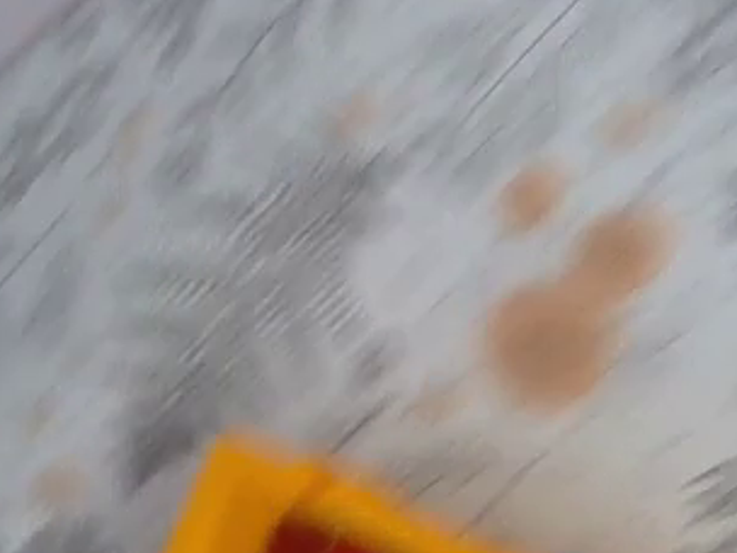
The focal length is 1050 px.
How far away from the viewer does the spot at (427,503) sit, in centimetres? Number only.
36.0

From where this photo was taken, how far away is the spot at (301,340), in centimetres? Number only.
39.1

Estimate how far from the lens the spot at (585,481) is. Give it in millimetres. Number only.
347

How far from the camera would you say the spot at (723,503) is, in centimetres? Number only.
33.3

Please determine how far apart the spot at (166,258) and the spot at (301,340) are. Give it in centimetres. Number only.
6.9

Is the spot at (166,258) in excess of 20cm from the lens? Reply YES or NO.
YES

